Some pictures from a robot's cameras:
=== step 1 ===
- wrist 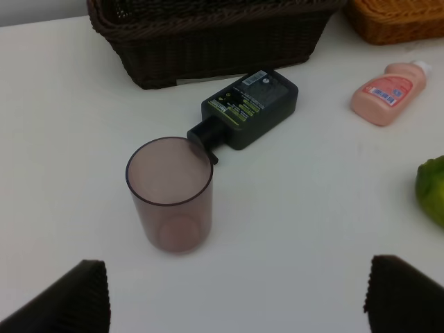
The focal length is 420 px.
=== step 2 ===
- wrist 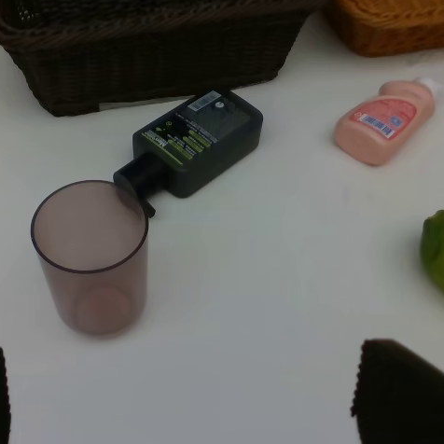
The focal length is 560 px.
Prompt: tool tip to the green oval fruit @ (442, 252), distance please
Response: 0.33 metres

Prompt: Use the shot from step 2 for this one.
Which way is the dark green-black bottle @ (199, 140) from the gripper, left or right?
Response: Right

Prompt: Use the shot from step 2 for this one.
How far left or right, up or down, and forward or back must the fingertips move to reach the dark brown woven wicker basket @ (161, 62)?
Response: Left 0.00 metres; up 0.01 metres; forward 0.42 metres

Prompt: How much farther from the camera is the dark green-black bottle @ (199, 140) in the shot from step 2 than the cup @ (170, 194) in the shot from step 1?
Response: 0.07 metres

